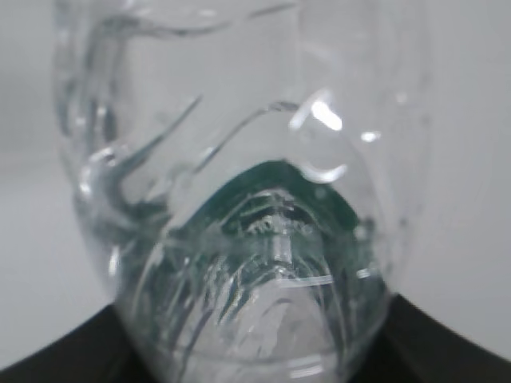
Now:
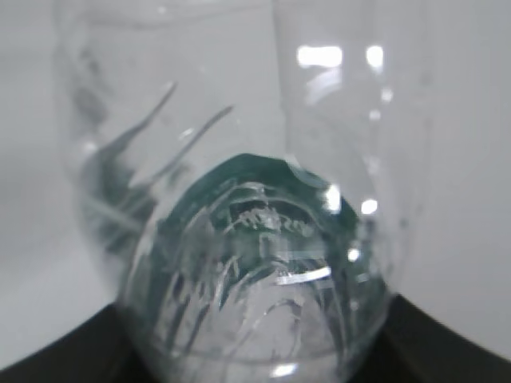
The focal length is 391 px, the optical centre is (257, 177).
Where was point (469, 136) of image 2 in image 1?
[436, 195]
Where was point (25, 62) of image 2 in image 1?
out of view
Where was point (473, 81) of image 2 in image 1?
[453, 145]
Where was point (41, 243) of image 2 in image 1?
out of view
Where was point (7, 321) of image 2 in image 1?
out of view
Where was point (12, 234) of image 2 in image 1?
out of view
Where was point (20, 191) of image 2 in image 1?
out of view
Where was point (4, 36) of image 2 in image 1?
out of view
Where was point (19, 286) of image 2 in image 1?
out of view
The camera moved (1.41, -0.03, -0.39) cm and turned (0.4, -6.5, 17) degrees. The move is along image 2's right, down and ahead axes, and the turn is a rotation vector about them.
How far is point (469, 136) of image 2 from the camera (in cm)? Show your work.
Match in image 1: (436, 195)
Lens distortion: small
With the camera's turn undone = (436, 195) rotated by (-0.4, 6.5, -17) degrees = (490, 136)
Shift in x = 490 - 469 = 21 px
Pixels from centre = 490 - 257 = 233 px
Depth = (focal length × move right - pixels from centre × move ahead) / shift = (391 × 1.41 - 233 × (-0.39)) / 21 = (551.31 - (-90.87)) / 21 = 642.18 / 21 = 30.6 cm
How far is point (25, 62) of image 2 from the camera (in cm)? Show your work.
Match in image 1: out of view, so can't triangulate
Estimated depth ≈ 26.4 cm
